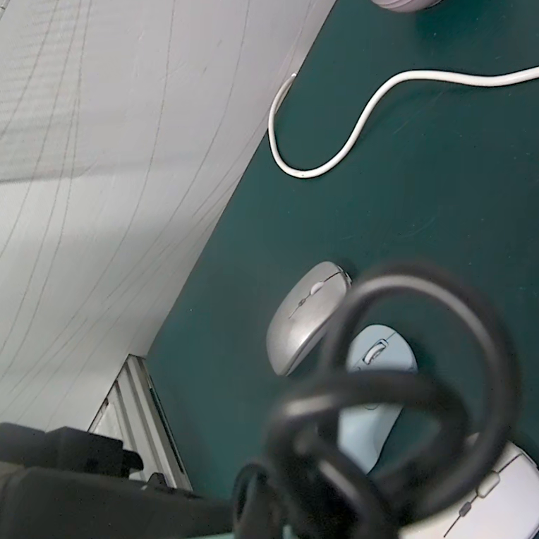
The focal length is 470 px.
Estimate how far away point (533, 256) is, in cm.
32.7
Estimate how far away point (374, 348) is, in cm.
36.1
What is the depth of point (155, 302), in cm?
70.6
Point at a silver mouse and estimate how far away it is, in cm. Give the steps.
Pixel: (310, 304)
Edge pixels: (273, 369), (333, 264)
Apparent size = sqrt((333 - 273)^2 + (369 - 264)^2) = 121 px
True size ≈ 10.7 cm
Depth = focal length * true size / apparent size = 470 * 10.7 / 121 = 41.6 cm
